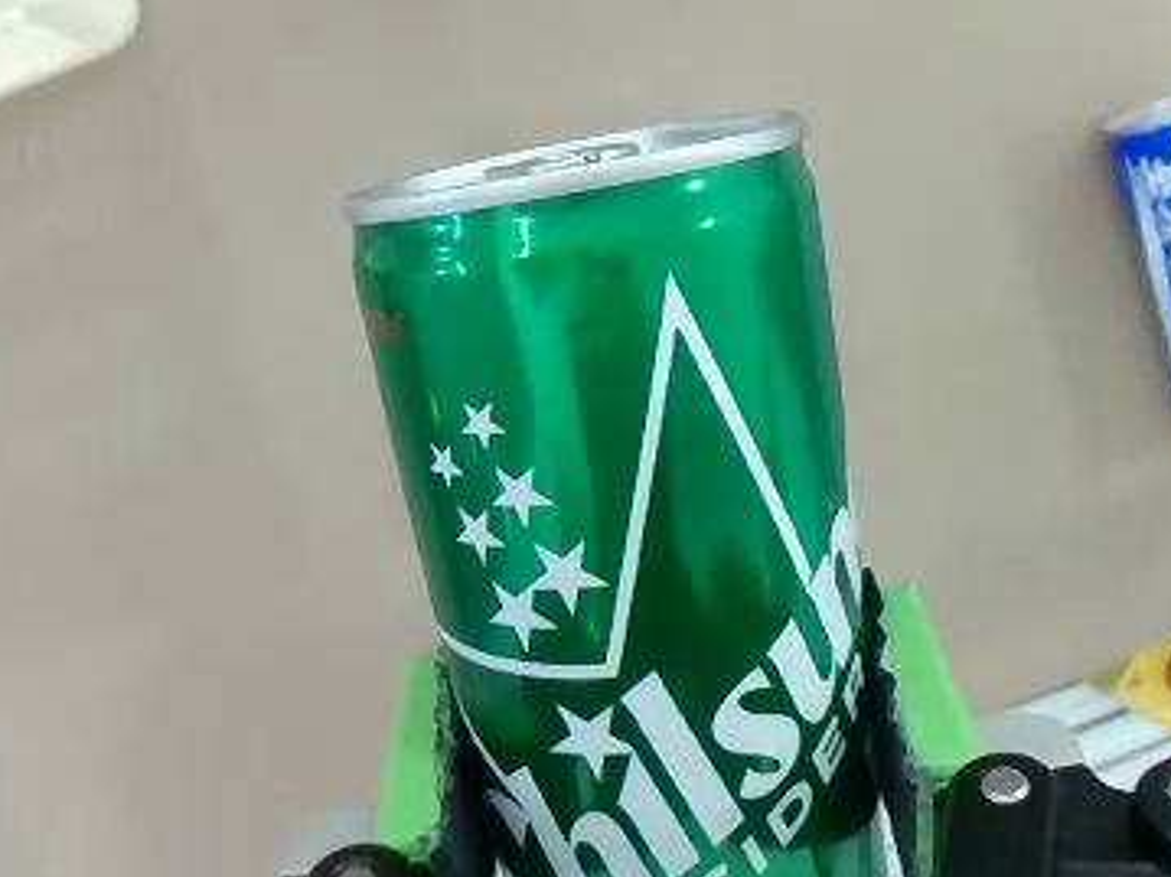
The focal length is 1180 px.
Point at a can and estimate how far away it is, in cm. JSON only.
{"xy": [598, 314], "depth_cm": 10.3}
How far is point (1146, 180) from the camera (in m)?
0.399
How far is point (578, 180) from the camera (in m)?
0.101
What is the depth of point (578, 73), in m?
0.412
